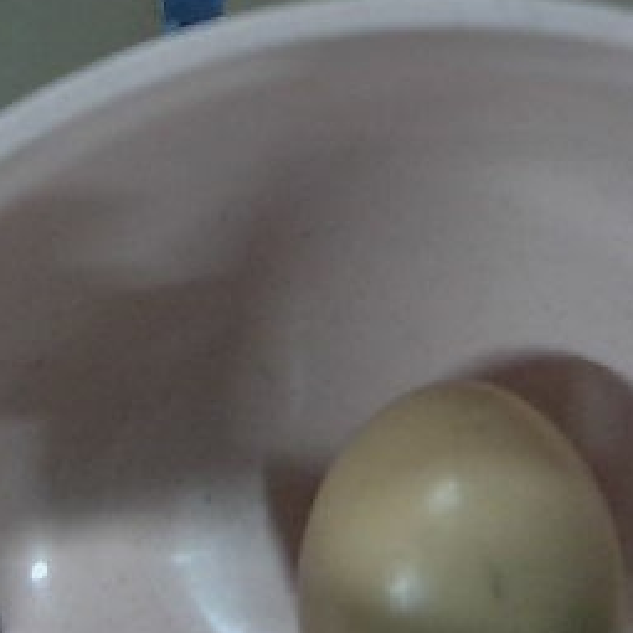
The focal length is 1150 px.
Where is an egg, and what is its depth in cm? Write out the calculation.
Location: (457, 582)
Edges: (299, 599), (619, 599)
Size in pixels = 619 - 299 = 320 px
Actual size ≈ 4.0 cm
Distance = focal length · actual size / size in pixels = 1150 · 4.0 / 320 = 14.4 cm
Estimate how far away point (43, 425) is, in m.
0.156
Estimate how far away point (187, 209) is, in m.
0.146
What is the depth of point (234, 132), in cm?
13.8
